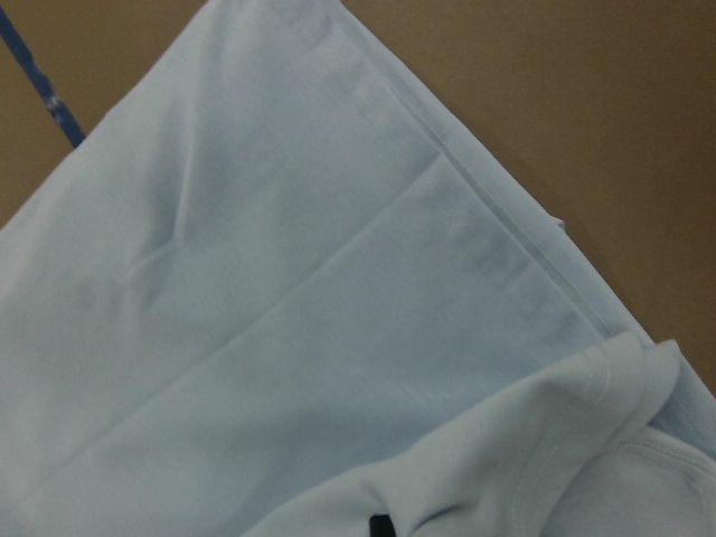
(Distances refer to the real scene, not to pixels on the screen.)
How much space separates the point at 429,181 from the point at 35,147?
8.70 inches

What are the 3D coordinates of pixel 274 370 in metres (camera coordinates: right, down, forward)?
(-0.041, 0.051, 0.252)

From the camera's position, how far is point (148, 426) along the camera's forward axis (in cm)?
26.6

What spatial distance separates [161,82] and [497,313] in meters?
0.207

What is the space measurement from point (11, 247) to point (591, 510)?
0.320 meters

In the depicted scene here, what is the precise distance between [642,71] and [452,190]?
0.094 meters

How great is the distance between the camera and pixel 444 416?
0.232 m

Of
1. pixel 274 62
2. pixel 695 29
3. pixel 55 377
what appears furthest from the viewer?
pixel 55 377

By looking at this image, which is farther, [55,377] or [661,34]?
[55,377]

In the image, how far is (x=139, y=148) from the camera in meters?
0.273

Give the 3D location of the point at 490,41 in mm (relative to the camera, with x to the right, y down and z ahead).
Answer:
(59, -102, 234)

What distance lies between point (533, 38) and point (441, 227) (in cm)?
9.3

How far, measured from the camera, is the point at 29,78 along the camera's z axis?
0.953ft

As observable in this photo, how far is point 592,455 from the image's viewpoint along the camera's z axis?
0.687 ft

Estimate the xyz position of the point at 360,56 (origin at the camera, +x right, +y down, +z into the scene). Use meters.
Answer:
(0.001, -0.100, 0.245)

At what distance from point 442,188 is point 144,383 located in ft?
0.587

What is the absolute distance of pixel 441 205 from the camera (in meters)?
0.235

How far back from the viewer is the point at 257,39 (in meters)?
0.257

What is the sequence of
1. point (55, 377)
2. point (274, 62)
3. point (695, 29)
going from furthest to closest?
point (55, 377)
point (274, 62)
point (695, 29)

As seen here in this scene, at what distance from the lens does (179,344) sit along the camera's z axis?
262 mm

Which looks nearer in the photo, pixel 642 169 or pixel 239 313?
pixel 642 169

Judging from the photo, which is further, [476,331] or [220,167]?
[220,167]

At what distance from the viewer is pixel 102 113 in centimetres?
27.9
